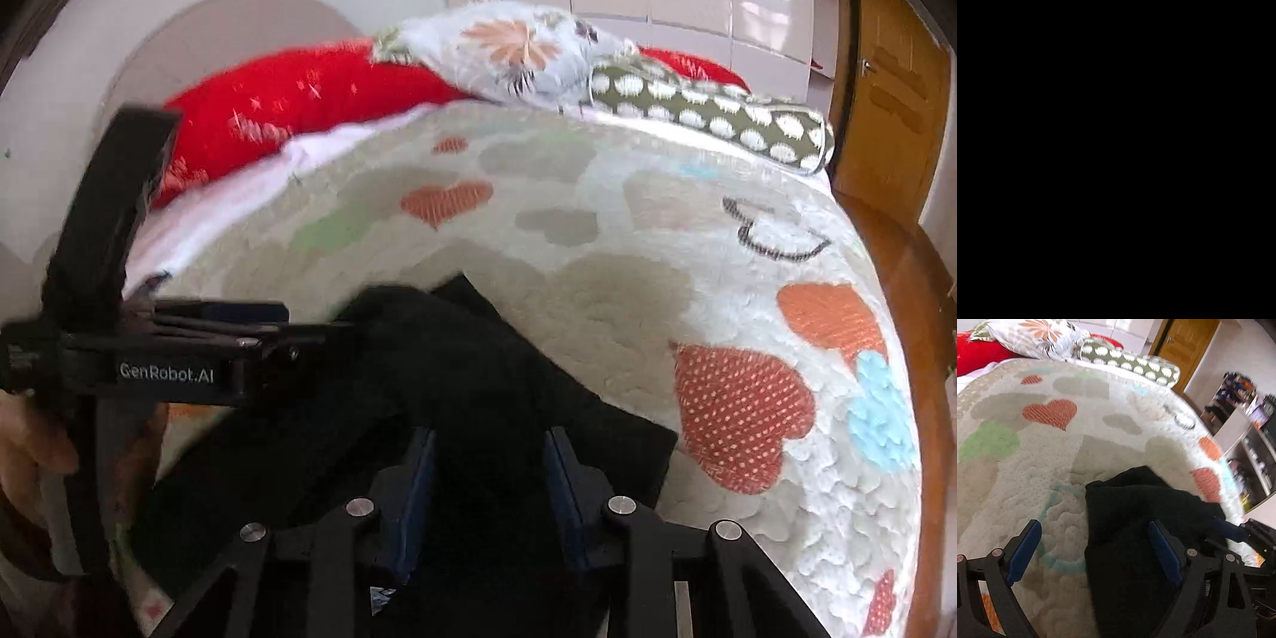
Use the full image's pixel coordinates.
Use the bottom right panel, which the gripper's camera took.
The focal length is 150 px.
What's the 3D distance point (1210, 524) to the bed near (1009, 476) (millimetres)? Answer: 225 millimetres.
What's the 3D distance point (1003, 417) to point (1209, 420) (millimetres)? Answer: 2448 millimetres.
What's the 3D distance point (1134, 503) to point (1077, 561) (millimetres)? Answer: 72 millimetres.
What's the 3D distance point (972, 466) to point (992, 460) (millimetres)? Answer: 29 millimetres.
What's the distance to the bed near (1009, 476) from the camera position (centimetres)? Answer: 13.3 centimetres.
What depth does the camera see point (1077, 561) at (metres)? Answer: 0.117 metres.
